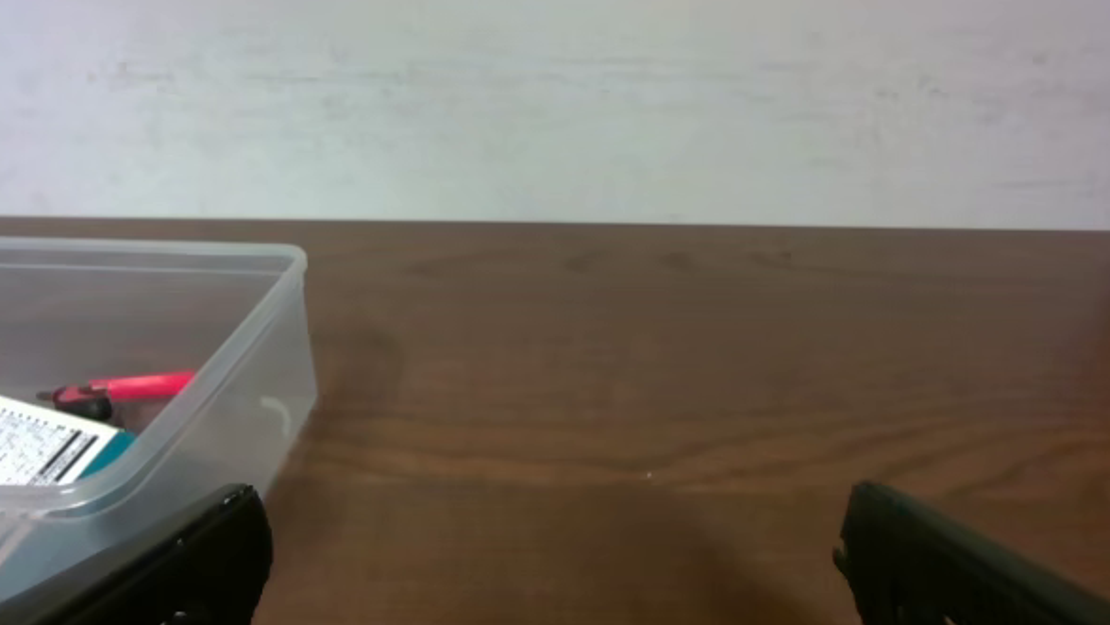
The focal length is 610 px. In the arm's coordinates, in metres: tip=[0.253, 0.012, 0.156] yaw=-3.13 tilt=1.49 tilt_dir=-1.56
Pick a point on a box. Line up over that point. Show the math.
Box: pixel (72, 312)
Where the gripper would land: below the image
Offset right in the image ≈ -0.296 m
Offset up in the image ≈ 0.257 m
Image right, in the arm's axes = (cos(yaw), sin(yaw)) = (cos(-3.13), sin(-3.13)) = (-1.000, -0.012)
Image up, in the arm's axes = (-sin(yaw), cos(yaw)) = (0.012, -1.000)
Move = offset right × image right + offset up × image up = -0.296 × (-1.000, -0.012) + 0.257 × (0.012, -1.000) = (0.299, -0.253) m
New position = tip + move = (0.253, 0.012) + (0.299, -0.253) = (0.552, -0.241) m
Length of the move = √(0.299² + (-0.253)²) = 0.392 m
Lined up to begin with (within 0.02 m)? 0.392 ≥ 0.02, so no
